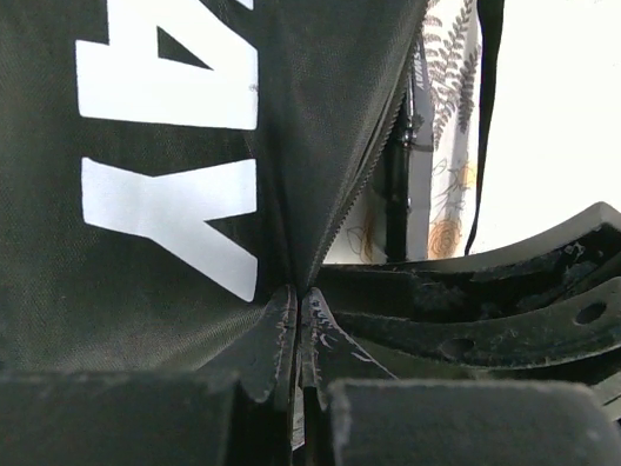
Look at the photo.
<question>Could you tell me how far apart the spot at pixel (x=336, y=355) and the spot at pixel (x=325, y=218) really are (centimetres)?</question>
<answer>roughly 5.3 cm</answer>
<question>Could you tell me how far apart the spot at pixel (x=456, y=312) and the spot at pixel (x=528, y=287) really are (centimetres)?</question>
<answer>roughly 2.4 cm</answer>
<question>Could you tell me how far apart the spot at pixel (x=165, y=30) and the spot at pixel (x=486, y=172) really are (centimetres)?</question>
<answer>roughly 18.8 cm</answer>
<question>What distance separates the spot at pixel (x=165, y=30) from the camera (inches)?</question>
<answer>5.1 in, roughly.</answer>
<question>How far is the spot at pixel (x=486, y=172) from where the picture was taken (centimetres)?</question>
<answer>Around 25.4 cm.</answer>
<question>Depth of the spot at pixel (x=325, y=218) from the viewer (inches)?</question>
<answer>Approximately 5.3 in.</answer>
